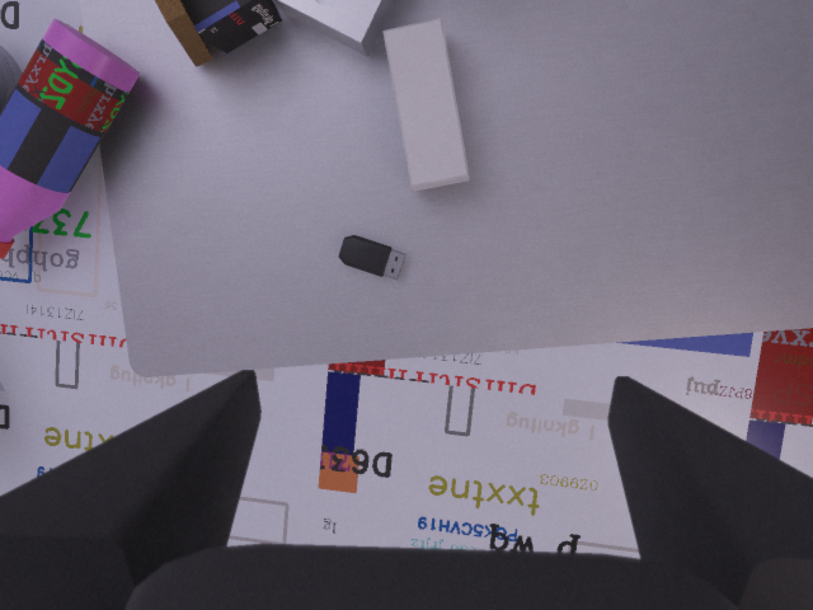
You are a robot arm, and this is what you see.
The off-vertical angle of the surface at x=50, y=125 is 60°.
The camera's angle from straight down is 8°.
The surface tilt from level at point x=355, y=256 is 0°.
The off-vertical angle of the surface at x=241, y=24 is 0°.
